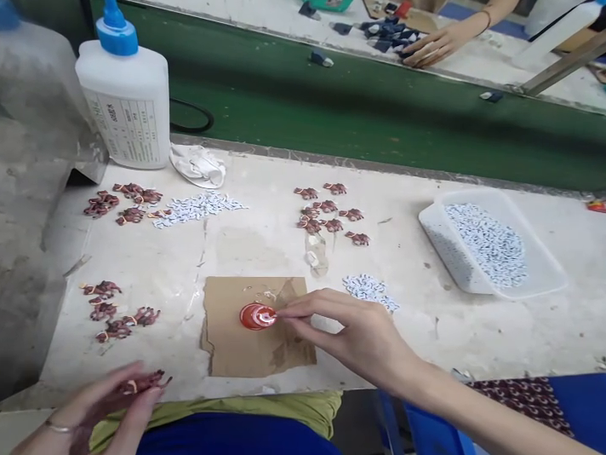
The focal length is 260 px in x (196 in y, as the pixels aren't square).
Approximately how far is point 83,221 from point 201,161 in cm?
16.9

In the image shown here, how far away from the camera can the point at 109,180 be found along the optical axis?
0.294 metres

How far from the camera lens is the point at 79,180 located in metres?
0.276

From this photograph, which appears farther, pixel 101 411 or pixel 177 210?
pixel 177 210

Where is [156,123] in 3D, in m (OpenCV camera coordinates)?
(-0.145, -0.137, 0.253)

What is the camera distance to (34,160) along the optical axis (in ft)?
0.484

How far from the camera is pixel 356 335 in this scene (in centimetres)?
22.5

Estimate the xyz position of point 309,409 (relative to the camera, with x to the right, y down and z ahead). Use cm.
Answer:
(1.3, 38.4, 39.6)

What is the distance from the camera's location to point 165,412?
0.289m

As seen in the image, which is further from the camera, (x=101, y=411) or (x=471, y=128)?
(x=471, y=128)

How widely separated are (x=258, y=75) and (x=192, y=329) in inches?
23.02

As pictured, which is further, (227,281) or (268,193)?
(268,193)

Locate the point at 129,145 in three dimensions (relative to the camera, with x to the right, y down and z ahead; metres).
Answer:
(-0.191, -0.121, 0.272)

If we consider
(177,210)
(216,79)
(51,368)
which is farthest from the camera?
(216,79)

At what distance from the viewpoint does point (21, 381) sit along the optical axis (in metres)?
0.146

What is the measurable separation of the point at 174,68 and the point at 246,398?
0.711 m

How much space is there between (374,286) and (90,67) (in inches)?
16.60

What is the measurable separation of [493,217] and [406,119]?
0.318 metres

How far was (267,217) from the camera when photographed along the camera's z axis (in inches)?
14.53

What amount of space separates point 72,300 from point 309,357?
10.64 inches

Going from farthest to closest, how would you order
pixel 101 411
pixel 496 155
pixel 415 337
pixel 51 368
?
pixel 496 155
pixel 415 337
pixel 51 368
pixel 101 411

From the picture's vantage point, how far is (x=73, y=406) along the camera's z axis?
4.58 inches

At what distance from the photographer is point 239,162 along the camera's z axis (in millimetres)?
394
